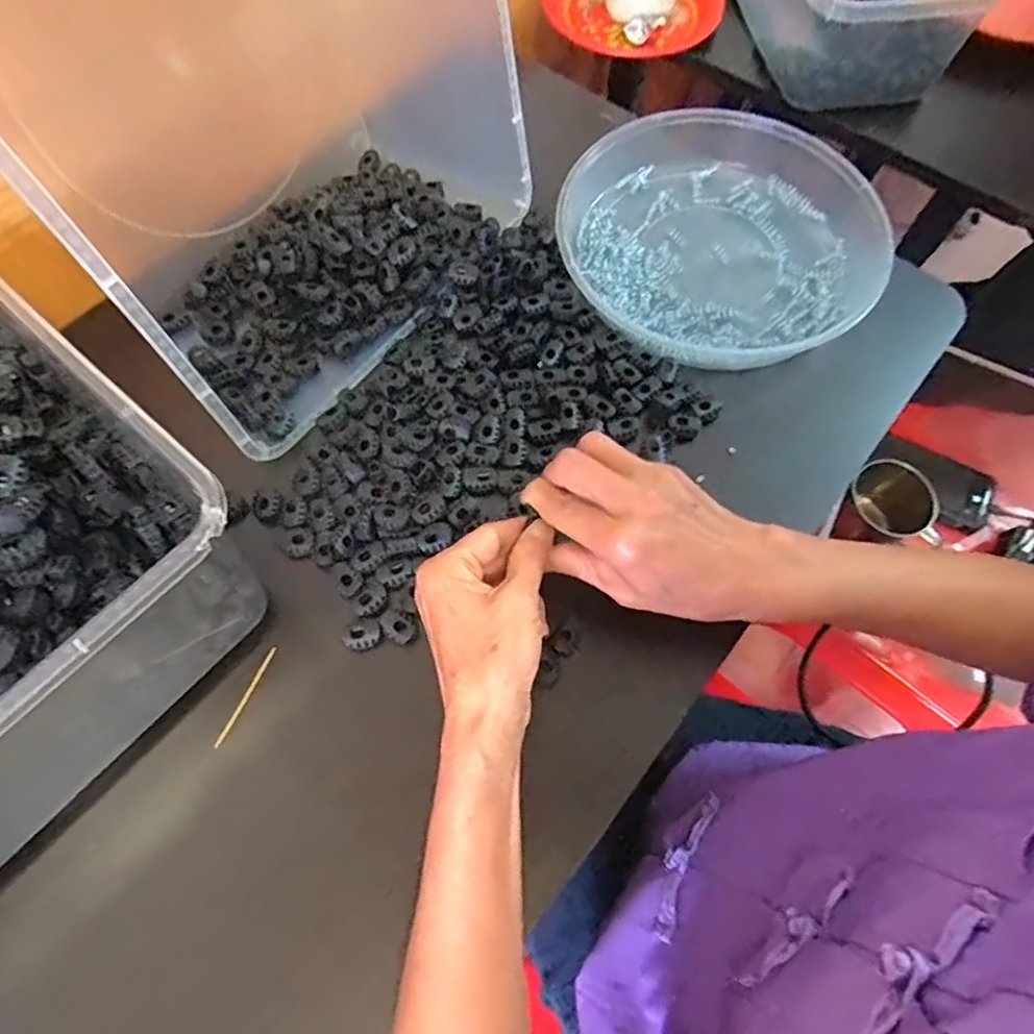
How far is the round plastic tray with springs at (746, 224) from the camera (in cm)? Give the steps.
Opposite edges: (555, 237), (892, 237)
True size ≈ 25.2 cm
Apparent size = 892 - 555 = 337 px
Focal length ≈ 630 px
Distance = focal length × true size / apparent size = 630 × 25.2 / 337 = 47.1 cm
